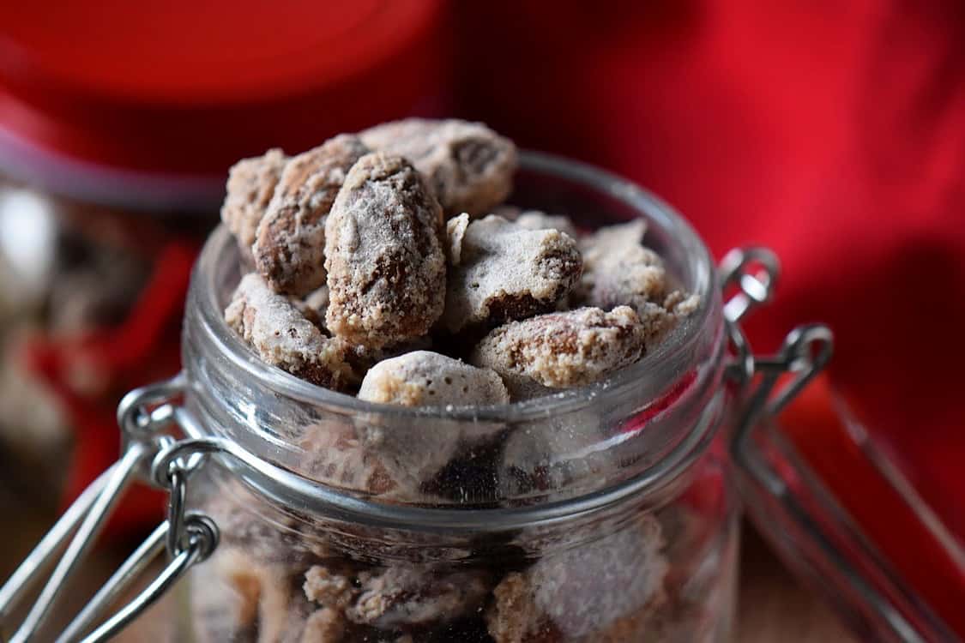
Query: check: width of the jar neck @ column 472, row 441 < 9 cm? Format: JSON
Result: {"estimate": true}
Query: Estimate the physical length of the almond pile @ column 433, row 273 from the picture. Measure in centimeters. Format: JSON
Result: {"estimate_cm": 6.3}
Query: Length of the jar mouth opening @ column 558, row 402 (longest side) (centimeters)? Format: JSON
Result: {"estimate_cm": 6.9}
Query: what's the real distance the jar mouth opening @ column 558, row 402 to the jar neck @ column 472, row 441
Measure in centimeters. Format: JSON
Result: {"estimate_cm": 1.2}
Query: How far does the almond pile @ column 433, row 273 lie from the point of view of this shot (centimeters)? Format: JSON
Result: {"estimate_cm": 22.9}
